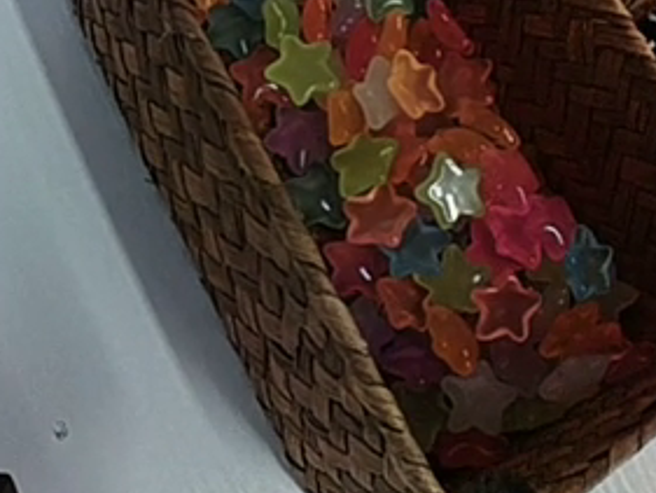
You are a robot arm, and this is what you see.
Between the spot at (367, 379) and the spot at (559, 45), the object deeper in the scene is the spot at (559, 45).
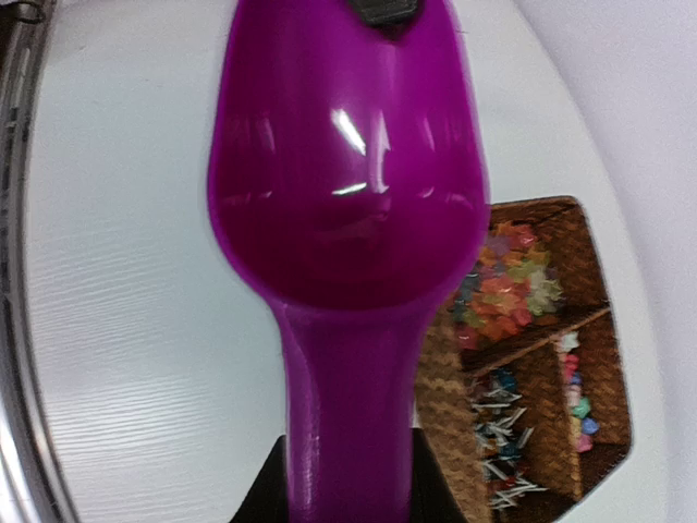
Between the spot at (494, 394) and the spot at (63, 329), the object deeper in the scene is the spot at (494, 394).
